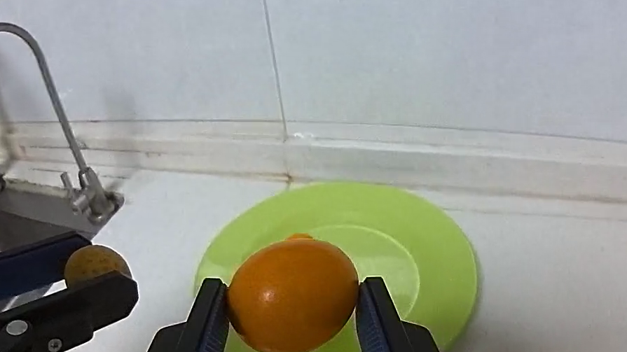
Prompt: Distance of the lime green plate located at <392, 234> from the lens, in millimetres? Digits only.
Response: 364

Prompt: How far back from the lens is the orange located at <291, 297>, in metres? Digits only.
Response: 0.110

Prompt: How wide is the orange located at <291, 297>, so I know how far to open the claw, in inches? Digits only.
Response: 1.5

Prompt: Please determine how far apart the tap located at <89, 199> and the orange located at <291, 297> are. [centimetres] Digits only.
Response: 42.5

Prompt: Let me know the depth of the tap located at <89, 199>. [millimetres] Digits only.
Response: 463

